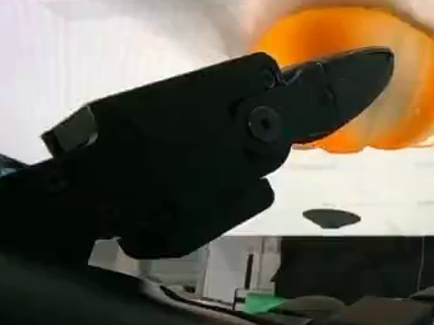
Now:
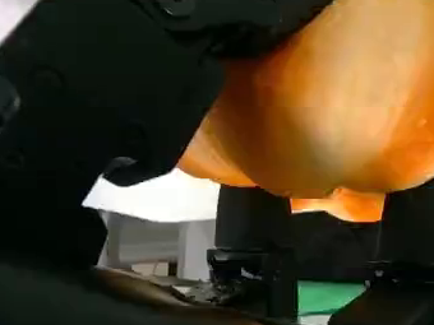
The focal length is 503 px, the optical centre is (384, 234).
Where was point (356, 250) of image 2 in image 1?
[374, 280]
